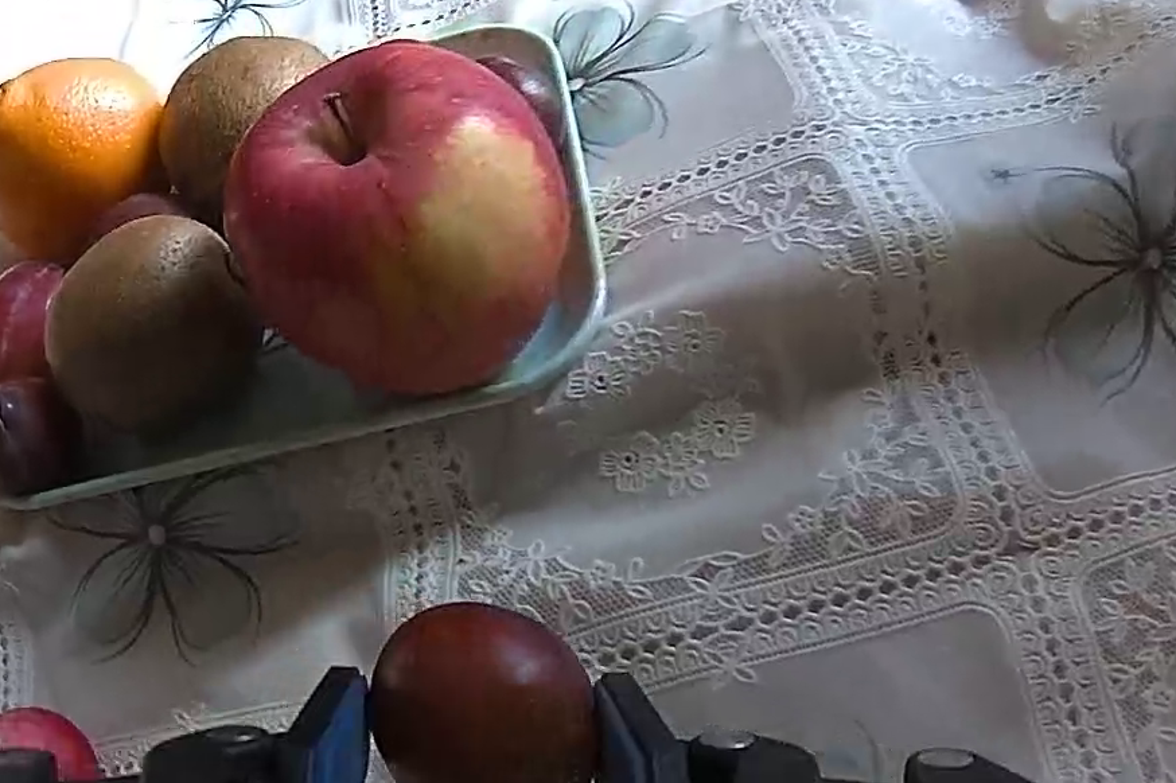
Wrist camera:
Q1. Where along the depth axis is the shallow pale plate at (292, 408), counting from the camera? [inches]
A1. roughly 10.0 inches

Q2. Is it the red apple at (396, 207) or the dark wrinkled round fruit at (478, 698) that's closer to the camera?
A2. the dark wrinkled round fruit

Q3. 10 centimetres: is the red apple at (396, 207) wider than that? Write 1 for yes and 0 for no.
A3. 0

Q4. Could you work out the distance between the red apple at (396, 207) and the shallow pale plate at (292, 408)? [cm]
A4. roughly 7.9 centimetres

